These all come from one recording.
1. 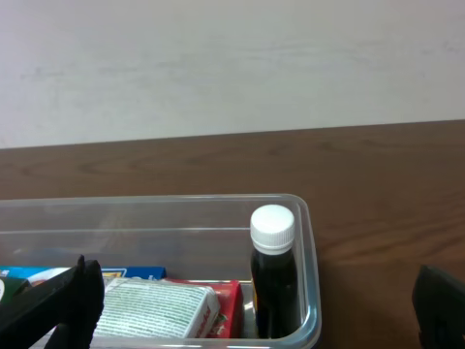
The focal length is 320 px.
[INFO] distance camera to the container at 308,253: 18.9 cm
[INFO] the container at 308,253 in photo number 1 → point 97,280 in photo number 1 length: 12.8 cm
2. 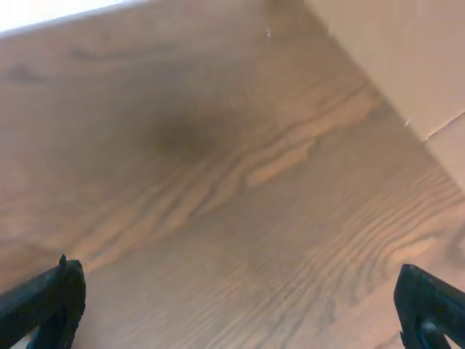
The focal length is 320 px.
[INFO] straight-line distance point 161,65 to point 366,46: 31.5 cm
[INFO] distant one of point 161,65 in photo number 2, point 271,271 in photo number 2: point 161,65 in photo number 2
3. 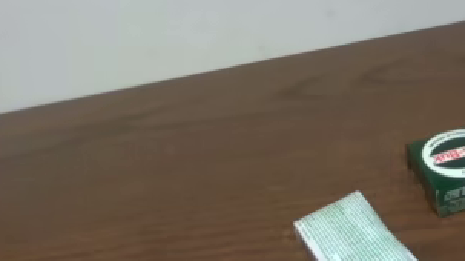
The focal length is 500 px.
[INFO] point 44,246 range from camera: 42.8 cm
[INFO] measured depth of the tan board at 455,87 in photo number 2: 39.8 cm
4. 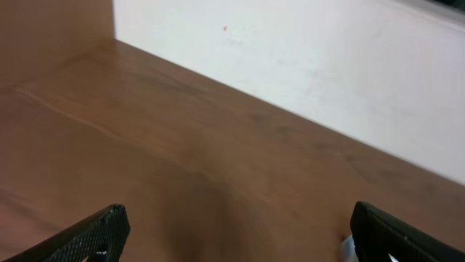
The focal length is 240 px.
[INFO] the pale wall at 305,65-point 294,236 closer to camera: point 294,236
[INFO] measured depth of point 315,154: 62.8 cm
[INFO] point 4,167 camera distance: 40.6 cm
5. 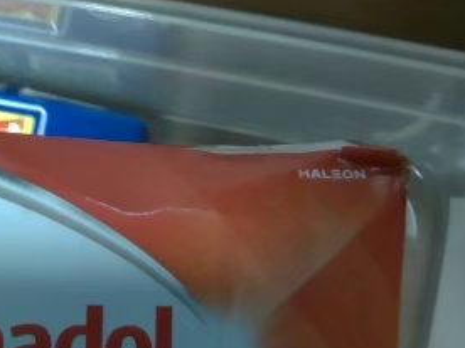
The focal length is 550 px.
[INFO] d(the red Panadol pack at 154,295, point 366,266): 2.7 cm
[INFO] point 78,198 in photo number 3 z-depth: 47.4 cm
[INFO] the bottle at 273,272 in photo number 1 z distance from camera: 19.9 cm
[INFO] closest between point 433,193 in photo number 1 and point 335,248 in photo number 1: point 335,248 in photo number 1
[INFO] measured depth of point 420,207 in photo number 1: 36.2 cm
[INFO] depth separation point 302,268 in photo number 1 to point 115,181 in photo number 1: 31.5 cm
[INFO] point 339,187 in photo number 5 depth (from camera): 7.3 cm
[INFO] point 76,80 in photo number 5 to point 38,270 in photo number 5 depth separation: 14.3 cm
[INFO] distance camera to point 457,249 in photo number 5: 22.7 cm
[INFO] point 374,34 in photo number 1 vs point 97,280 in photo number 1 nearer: point 97,280 in photo number 1
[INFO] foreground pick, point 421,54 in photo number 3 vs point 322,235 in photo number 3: point 322,235 in photo number 3
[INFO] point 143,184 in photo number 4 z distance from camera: 44.8 cm
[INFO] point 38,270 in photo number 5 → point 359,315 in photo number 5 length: 4.1 cm
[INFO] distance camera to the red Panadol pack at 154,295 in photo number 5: 6.7 cm
